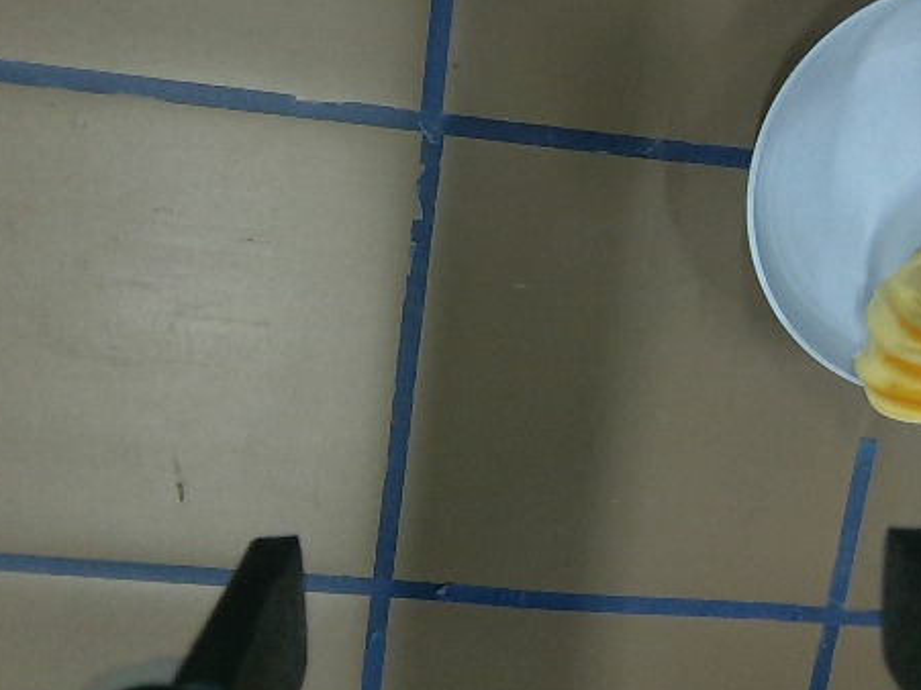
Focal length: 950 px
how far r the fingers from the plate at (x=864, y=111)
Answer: Approximately 34.9 cm
